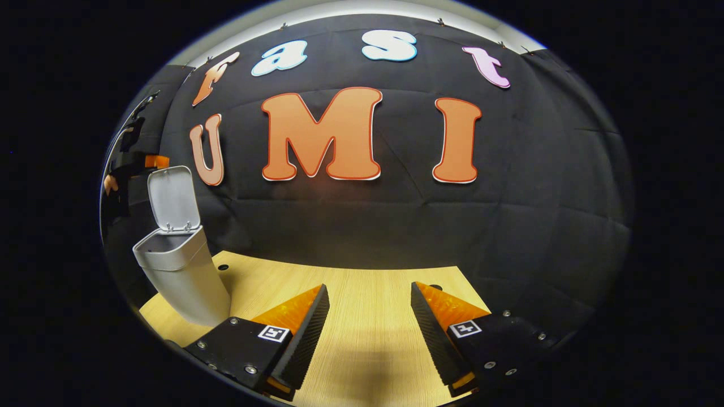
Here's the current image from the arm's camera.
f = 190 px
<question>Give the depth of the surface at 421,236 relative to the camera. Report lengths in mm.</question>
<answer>605 mm</answer>
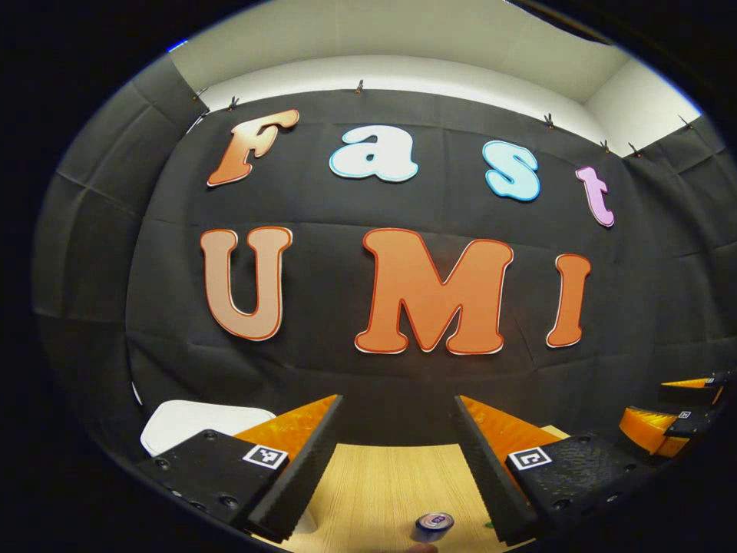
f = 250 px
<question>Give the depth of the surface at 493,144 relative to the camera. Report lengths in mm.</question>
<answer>579 mm</answer>
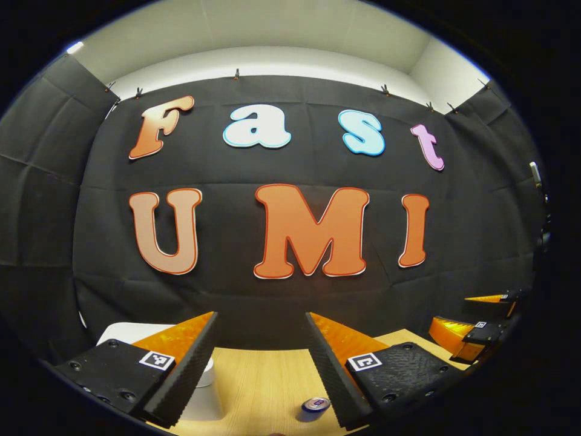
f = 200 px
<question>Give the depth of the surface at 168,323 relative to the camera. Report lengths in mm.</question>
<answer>506 mm</answer>
